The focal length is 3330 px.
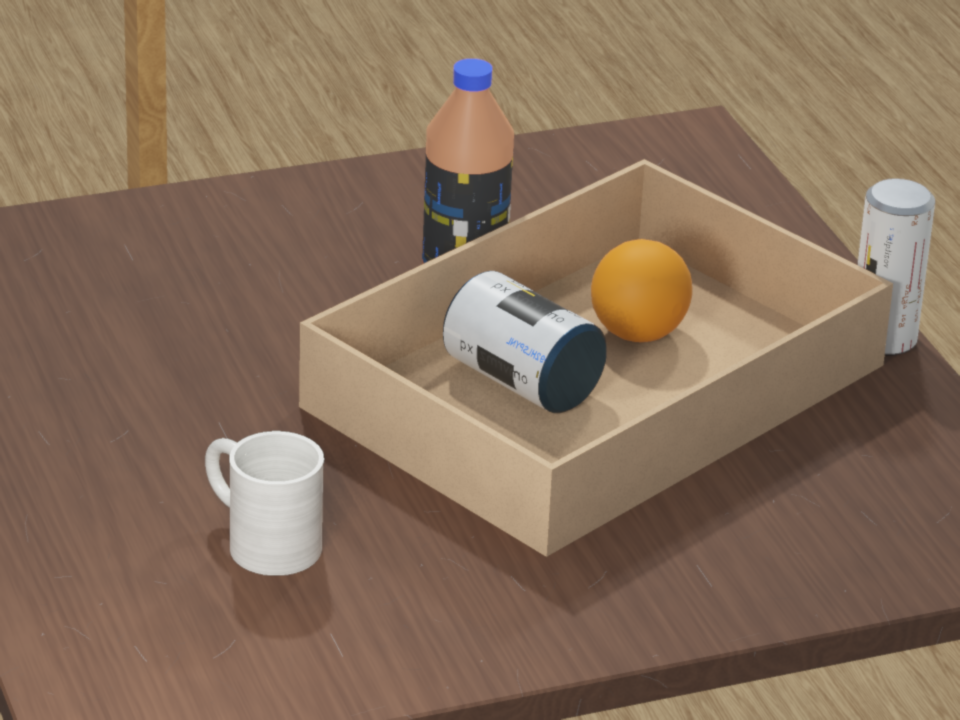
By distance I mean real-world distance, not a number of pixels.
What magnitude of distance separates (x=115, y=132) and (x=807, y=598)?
253.2 centimetres

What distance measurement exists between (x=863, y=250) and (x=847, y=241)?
196.4 cm

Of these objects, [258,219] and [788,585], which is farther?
[258,219]

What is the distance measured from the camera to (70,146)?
466.8cm

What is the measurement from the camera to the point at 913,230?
2548 millimetres

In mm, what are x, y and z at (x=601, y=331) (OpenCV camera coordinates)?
(92, -21, 2509)

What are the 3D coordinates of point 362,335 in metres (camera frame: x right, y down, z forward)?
(-0.089, -0.019, 2.530)

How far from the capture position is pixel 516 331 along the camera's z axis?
8.186 feet

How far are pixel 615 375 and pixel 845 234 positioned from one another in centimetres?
202.5

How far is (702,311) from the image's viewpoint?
8.701 feet

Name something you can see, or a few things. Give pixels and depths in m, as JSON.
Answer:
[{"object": "can", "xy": [898, 252], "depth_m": 2.557}, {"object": "bottle", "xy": [466, 164], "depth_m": 2.599}]

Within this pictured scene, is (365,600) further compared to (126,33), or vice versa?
(126,33)

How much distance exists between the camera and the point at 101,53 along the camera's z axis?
193.26 inches

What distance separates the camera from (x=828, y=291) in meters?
2.61

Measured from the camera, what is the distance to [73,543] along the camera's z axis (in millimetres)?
2358

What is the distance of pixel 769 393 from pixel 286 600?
421 mm

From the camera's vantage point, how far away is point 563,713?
88.77 inches

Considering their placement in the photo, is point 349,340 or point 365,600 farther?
point 349,340
